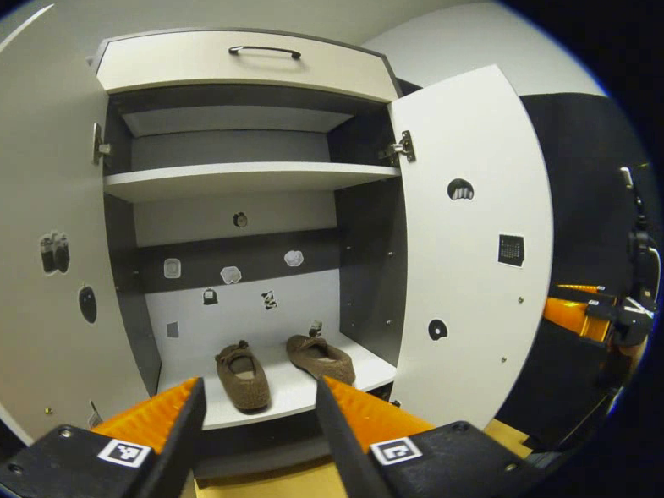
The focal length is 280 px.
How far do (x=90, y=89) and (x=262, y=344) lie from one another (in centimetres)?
68.8

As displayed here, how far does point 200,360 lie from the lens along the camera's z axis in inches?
20.78

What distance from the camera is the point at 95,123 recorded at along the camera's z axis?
18.5 centimetres

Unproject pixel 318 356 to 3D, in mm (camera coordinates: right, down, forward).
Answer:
(-18, 241, 499)

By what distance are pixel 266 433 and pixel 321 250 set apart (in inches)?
21.03

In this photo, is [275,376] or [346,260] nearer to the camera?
[275,376]

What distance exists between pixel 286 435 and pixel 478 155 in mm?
701

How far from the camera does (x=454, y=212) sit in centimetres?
36.7

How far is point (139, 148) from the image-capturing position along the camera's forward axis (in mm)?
438

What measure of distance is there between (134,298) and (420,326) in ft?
1.705

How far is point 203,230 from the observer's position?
21.19 inches

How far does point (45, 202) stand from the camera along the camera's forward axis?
10.3cm

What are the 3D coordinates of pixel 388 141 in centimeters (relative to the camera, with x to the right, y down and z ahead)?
(11.7, -22.5, 46.7)

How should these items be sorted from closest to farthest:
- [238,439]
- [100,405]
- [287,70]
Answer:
[100,405] < [287,70] < [238,439]

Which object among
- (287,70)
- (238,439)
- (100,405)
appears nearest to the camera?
(100,405)

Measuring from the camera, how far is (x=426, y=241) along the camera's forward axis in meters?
0.425

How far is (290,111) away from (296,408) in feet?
2.012

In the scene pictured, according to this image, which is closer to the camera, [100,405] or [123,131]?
[100,405]

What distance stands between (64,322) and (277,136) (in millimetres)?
629

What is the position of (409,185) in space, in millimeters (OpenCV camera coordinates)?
(138, -122, 443)

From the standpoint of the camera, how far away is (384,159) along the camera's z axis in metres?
0.489

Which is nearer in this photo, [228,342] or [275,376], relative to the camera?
[275,376]

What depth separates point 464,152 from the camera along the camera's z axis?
0.328m
